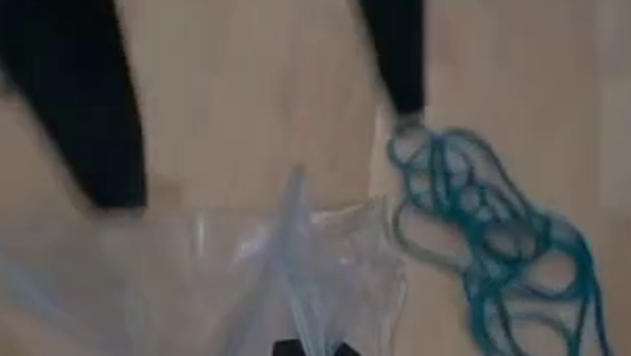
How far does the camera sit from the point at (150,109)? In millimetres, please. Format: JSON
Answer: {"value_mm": 324}
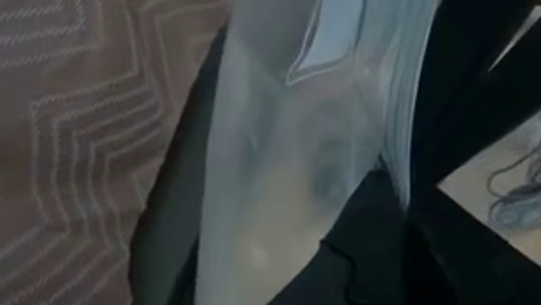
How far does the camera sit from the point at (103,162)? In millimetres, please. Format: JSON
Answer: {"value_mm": 1260}
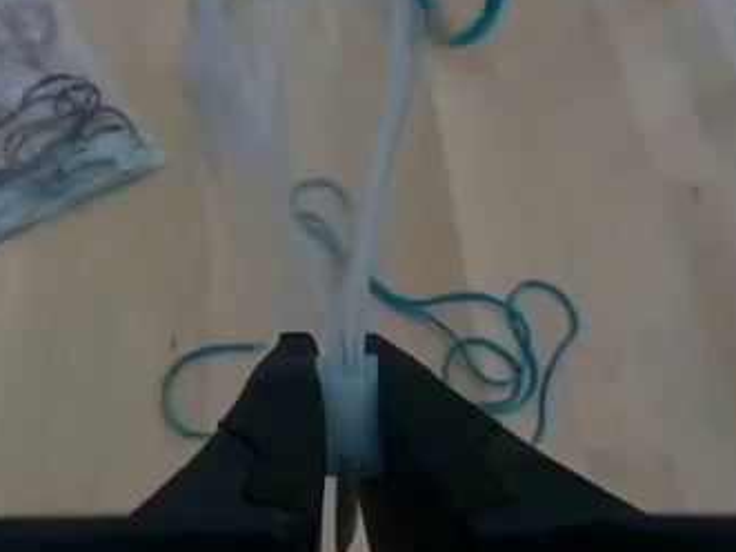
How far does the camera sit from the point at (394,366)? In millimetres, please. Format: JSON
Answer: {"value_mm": 93}
